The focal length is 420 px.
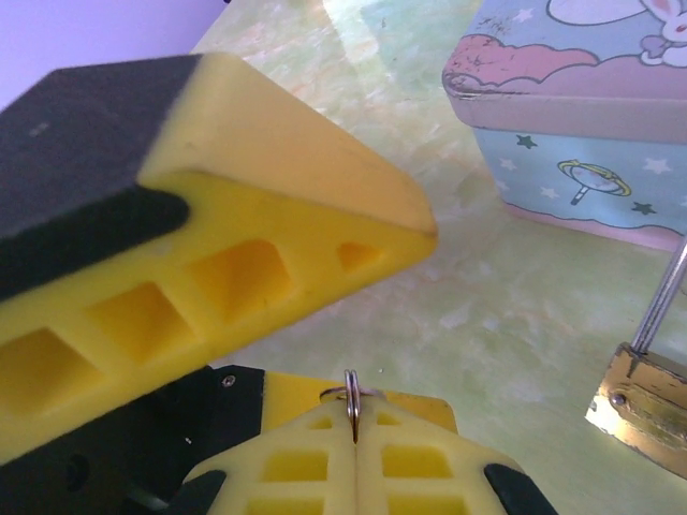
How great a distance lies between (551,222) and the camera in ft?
0.560

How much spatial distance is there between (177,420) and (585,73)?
147mm

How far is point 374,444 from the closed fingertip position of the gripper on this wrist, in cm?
2.3

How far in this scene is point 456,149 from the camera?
8.53 inches

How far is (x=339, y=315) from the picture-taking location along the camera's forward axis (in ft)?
0.675

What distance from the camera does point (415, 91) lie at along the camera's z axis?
0.256m

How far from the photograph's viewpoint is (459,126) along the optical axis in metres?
0.224

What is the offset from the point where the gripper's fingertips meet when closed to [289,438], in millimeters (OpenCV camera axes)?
(-12, -5, -19)

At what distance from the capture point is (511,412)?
147 millimetres

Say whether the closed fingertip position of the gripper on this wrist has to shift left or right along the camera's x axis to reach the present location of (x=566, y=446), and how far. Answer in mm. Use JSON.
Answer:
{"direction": "right", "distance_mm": 69}

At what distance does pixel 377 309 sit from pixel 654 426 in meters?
0.111

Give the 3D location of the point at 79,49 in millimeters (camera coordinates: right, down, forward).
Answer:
(-323, -252, 500)

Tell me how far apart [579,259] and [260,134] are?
0.495 feet

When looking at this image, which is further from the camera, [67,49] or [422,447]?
[67,49]

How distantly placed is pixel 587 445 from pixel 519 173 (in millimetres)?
94

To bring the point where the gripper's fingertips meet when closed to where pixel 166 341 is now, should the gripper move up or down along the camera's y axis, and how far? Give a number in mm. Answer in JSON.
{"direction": "up", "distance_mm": 27}

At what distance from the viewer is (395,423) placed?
0.259 ft

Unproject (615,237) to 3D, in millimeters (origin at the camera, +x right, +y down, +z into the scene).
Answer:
(101, -8, 155)

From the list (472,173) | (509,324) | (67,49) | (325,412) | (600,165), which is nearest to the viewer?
(325,412)

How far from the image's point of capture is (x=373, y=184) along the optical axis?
5.4 centimetres

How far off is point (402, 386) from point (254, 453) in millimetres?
112

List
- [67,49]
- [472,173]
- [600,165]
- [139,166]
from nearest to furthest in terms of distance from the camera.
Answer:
[139,166] < [600,165] < [472,173] < [67,49]

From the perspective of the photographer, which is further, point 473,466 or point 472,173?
point 472,173

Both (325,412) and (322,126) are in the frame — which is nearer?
(322,126)

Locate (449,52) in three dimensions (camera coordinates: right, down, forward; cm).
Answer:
(6.4, -12.8, 25.8)

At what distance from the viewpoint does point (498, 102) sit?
0.120 metres

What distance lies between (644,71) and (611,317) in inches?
3.25
